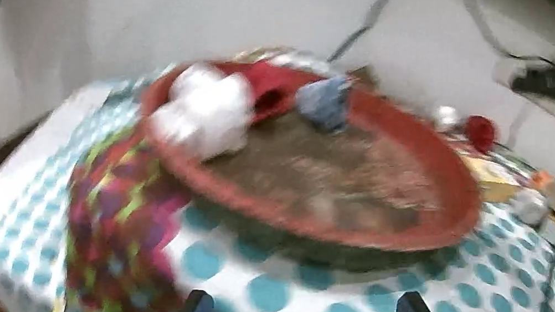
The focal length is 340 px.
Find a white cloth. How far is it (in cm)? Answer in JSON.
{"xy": [204, 114], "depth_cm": 24.0}
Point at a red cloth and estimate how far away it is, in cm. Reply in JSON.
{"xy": [270, 86], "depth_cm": 31.3}
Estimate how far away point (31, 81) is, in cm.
70.5
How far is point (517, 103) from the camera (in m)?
0.55
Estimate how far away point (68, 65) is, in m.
0.67
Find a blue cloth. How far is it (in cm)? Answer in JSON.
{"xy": [326, 101], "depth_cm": 35.7}
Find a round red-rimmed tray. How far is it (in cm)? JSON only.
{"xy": [443, 164], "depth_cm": 35.9}
